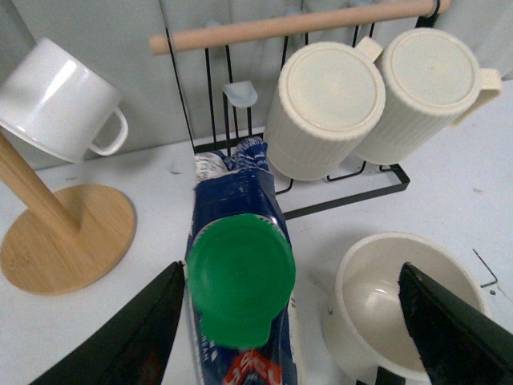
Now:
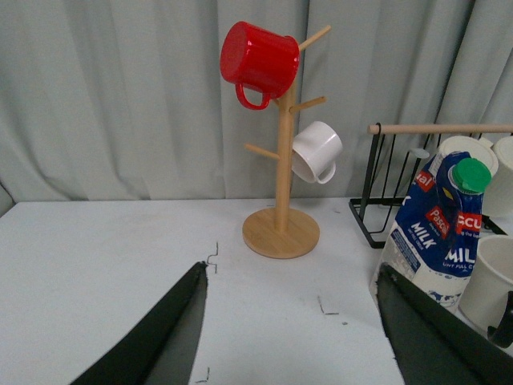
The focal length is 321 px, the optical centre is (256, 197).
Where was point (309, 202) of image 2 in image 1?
[136, 161]
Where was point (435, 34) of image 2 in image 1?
out of view
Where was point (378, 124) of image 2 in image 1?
[166, 33]
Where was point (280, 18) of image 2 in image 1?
out of view
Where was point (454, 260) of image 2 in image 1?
out of view
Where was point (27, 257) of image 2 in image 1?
out of view
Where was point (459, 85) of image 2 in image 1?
out of view
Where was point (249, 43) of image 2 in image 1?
out of view
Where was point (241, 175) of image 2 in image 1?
out of view
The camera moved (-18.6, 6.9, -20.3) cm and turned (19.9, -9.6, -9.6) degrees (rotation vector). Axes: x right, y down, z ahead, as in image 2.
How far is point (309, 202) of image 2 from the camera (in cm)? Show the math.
Match in image 1: (136, 161)
Lens distortion: small
Corrected for the turn = (136, 161) rotated by (-19.9, 9.6, 9.6) degrees = (191, 258)
Shift in x = 191 - 309 = -118 px
Pixels from centre = 191 - 256 = -65 px
Depth = (focal length · move right - pixels from centre · move ahead) / shift = (321 · (-18.6) - (-65) · (-20.3)) / (-118) = (-5970.6 - 1319.5) / (-118) = -7290.1 / (-118) = 61.8 cm
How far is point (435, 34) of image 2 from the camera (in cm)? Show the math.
Match in image 1: out of view, so can't triangulate
Depth ≈ 44.8 cm
